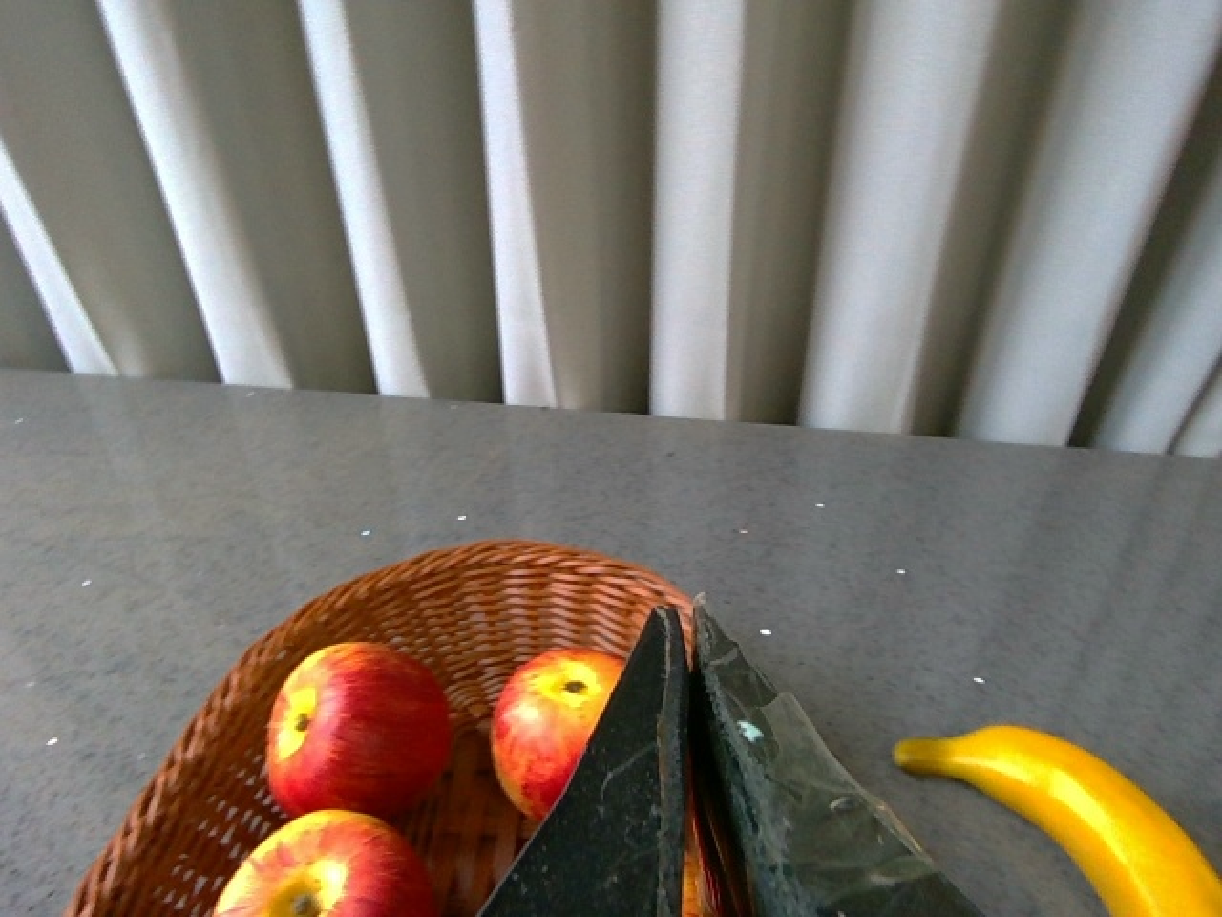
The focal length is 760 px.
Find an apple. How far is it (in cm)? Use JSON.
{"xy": [358, 730], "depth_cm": 28.2}
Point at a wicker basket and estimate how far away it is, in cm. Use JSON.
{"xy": [472, 610], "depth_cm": 39.2}
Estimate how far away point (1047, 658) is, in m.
0.426
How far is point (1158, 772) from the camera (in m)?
0.367
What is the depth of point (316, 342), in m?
0.689
